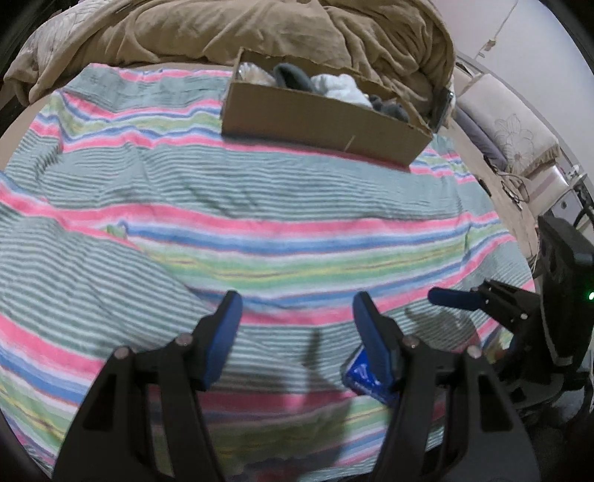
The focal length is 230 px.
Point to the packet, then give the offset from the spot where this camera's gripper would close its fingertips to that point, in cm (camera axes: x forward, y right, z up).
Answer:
(362, 375), offset (2.7, 5.5, -7.6)

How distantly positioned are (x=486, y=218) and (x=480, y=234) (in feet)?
0.275

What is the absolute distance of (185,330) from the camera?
0.107 metres

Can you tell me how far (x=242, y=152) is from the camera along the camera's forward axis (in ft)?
0.677

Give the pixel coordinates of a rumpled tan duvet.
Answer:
(259,29)

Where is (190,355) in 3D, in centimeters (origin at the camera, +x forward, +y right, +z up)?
(6.7, -3.7, -4.1)

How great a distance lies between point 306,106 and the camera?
7.55 inches

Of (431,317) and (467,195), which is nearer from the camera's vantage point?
(431,317)

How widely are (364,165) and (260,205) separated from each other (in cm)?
14.1

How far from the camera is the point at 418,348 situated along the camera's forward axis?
2.66 inches

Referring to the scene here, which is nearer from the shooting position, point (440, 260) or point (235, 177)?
point (235, 177)

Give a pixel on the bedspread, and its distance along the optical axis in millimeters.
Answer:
(259, 207), 187 millimeters

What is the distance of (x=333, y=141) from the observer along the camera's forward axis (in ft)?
0.791

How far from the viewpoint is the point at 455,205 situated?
0.286m

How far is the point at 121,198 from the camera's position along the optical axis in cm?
14.6

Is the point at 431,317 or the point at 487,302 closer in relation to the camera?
the point at 487,302

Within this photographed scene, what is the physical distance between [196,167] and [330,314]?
0.169 meters

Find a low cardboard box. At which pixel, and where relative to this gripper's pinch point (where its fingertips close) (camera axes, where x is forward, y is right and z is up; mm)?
(319,118), offset (78, 24, 158)

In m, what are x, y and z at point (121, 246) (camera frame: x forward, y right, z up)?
(0.112, -0.109, -0.004)

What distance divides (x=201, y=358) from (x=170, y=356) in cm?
1.1

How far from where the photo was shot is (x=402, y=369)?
0.205 ft
